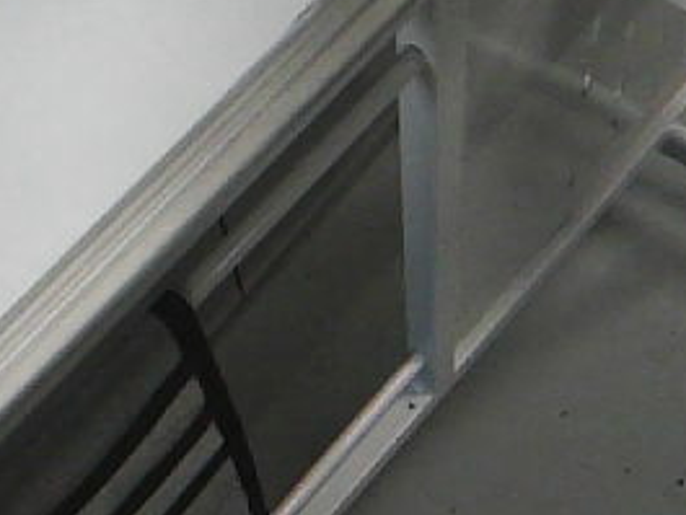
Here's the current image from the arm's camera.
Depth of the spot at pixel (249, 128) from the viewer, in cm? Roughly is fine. It's about 35 cm away.
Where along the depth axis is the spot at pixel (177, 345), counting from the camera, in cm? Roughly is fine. Looks like 46 cm.
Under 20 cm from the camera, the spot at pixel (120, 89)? Nope
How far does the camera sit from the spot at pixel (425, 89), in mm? About 520 mm from the camera.
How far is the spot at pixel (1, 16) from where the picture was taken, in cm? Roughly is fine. 31 cm.
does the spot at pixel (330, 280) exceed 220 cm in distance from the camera Nope
